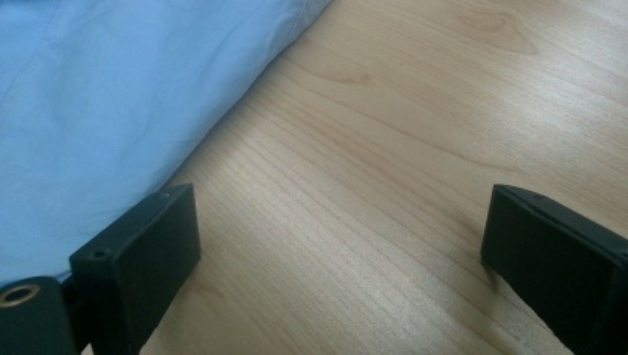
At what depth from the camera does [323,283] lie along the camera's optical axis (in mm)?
95

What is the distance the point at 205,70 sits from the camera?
115 millimetres

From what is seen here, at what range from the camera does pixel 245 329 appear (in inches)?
3.50

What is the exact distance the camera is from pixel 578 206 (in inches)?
4.18

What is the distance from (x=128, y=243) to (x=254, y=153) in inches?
2.46

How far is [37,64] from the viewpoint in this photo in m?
0.130

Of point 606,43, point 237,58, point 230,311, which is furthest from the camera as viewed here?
point 606,43

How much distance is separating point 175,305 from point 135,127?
0.062m

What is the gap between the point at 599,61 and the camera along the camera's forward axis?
13.9cm

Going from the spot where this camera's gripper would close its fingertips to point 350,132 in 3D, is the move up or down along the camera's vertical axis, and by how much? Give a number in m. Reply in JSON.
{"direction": "up", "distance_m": 0.023}

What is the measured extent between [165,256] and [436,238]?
0.255 feet

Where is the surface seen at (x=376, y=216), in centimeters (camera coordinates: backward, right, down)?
(-10.5, 2.1, 1.3)

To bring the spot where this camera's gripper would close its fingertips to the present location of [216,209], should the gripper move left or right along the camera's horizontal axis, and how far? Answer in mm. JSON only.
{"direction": "left", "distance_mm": 40}

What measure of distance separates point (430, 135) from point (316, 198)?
5.0 centimetres

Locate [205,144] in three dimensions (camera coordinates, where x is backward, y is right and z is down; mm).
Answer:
(-118, -40, -12)

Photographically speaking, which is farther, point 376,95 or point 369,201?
point 376,95

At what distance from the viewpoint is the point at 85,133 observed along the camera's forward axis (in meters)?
0.112

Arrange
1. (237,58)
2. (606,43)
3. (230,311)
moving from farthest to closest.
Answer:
(606,43)
(237,58)
(230,311)

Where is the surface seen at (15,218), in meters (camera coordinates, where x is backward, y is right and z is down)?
(-0.097, -0.090, 0.012)

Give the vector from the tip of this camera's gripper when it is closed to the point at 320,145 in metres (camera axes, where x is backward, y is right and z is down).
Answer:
(-0.005, -0.006, -0.018)

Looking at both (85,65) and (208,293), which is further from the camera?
(85,65)

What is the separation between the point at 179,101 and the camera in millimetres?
112

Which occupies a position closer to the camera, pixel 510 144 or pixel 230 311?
pixel 230 311

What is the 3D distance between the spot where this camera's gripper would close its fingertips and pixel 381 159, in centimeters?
2.0

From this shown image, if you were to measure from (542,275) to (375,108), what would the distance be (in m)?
0.079

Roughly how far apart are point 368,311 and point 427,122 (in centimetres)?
7.3

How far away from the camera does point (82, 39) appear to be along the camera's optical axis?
0.135m
